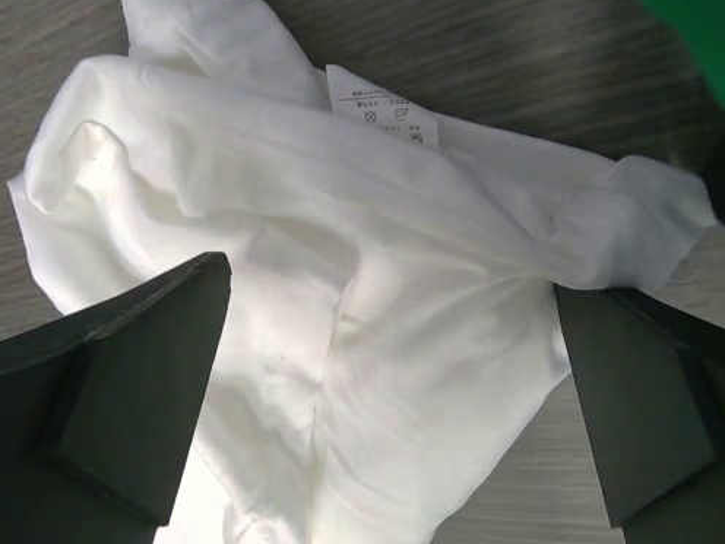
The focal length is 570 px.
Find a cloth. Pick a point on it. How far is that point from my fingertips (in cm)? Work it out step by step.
Where the fingertips would meet: pixel (389, 261), depth ≈ 14.9 cm
Cloth: pixel (392, 353), depth ≈ 13.7 cm
Ahead = object depth - fingertip depth = 13.7 - 14.9 = -1.2 cm
Right of the fingertips ≈ 0.1 cm
Down from the fingertips ≈ 2.0 cm
Straight-line distance = sqrt(ahead^2 + right^2 + down^2) = sqrt((-1.2)^2 + 0.1^2 + 2.0^2) = 2.3 cm
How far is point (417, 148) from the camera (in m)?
0.123
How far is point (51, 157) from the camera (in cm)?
14.6
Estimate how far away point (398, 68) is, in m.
0.142
